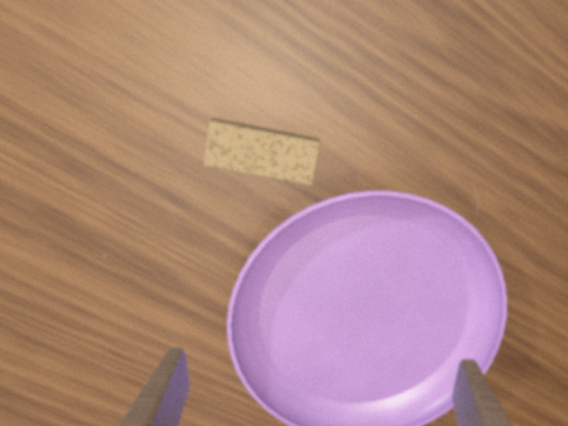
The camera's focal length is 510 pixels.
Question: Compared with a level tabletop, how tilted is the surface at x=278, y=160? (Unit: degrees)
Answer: 0°.

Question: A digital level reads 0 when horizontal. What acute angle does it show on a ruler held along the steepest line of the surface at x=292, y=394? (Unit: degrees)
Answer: 29°.

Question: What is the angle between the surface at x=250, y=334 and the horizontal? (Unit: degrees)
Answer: 30°.

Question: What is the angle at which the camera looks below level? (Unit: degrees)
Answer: 73°.

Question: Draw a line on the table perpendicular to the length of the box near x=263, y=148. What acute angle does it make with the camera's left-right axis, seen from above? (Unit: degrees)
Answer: 75°.

